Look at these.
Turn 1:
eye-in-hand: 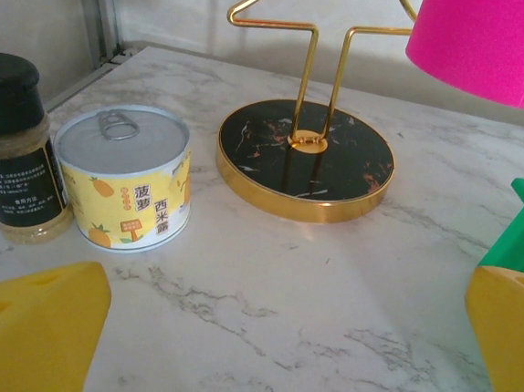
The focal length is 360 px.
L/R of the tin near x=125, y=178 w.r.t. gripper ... left
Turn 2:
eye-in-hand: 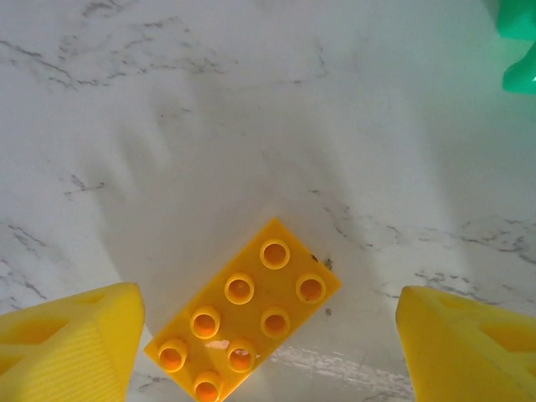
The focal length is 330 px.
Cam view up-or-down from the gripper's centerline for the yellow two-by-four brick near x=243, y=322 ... down
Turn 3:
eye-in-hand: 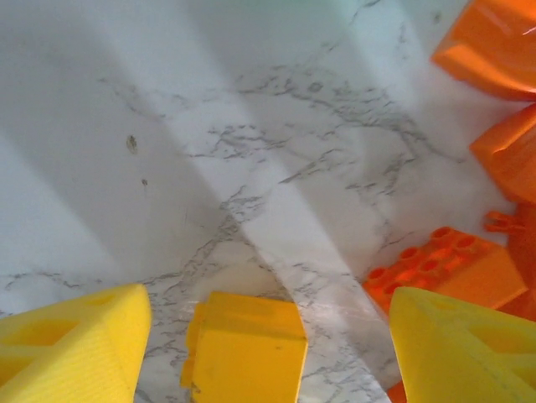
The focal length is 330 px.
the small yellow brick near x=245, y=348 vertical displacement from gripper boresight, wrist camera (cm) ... down by 3
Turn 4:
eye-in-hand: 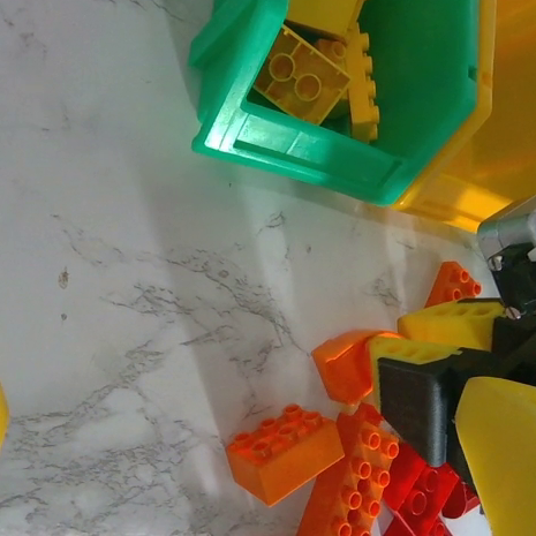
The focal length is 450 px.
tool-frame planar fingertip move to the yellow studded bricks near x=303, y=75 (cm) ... right by 3 and up by 4
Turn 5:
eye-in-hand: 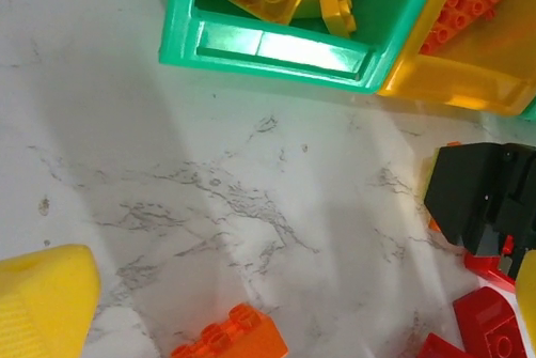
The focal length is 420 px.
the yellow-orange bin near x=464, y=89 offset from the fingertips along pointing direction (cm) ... 18
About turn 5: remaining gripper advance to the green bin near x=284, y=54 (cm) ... 13
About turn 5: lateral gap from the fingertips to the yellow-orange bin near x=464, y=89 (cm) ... right by 10
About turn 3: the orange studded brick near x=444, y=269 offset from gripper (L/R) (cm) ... right by 6
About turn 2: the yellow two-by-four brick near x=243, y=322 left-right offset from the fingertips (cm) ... left by 1
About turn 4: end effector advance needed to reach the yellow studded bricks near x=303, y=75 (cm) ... 17
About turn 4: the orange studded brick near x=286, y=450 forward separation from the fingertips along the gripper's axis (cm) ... 7
